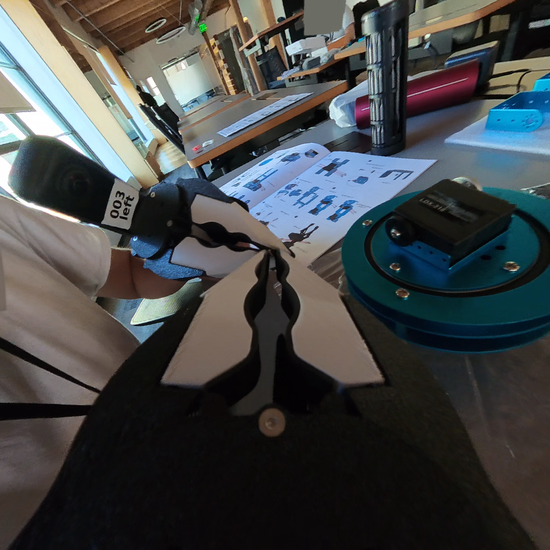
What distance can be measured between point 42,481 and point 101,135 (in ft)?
16.20

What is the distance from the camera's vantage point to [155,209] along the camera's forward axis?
0.681 ft

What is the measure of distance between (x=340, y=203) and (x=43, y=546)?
0.37 metres

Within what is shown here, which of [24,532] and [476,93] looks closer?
[24,532]

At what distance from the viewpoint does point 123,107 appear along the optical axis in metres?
4.90

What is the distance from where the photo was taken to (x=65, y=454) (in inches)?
8.35

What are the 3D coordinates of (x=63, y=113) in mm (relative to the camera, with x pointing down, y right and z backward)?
(-2370, -3105, -3382)

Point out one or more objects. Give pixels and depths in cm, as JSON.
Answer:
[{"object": "black servo block", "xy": [452, 214], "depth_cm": 12.2}, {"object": "red tube", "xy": [440, 92], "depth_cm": 42.0}, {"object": "open instruction booklet", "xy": [327, 184], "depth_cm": 39.8}, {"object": "black cylinder", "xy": [385, 80], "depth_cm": 33.0}]

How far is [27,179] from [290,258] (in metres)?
0.16

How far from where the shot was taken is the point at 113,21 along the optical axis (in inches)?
196.25

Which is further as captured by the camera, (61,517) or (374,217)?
(374,217)

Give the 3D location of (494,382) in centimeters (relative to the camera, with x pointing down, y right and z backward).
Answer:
(6.7, 13.7, -14.4)

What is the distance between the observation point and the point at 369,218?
7.08 inches

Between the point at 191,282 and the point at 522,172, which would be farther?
the point at 191,282

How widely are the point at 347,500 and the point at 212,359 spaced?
0.149 ft

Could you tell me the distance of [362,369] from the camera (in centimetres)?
6.7

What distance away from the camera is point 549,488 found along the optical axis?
4.35 inches

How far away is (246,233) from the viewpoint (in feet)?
0.55
